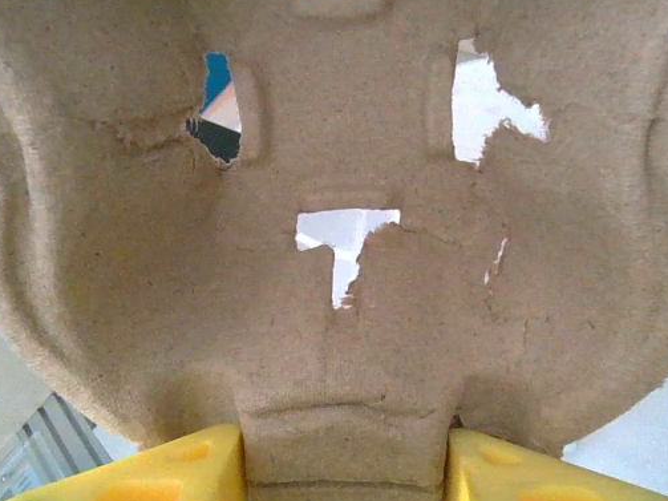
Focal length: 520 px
- the spot at pixel 138,79 z-depth: 8 centimeters
- the brown moulded-pulp cup carrier seen at 555,278 z-depth: 9 centimeters
- the spot at pixel 429,294 z-depth: 10 centimeters
- the spot at pixel 648,84 z-depth: 6 centimeters
- the spot at pixel 5,388 z-depth: 69 centimeters
- the spot at pixel 238,311 z-depth: 10 centimeters
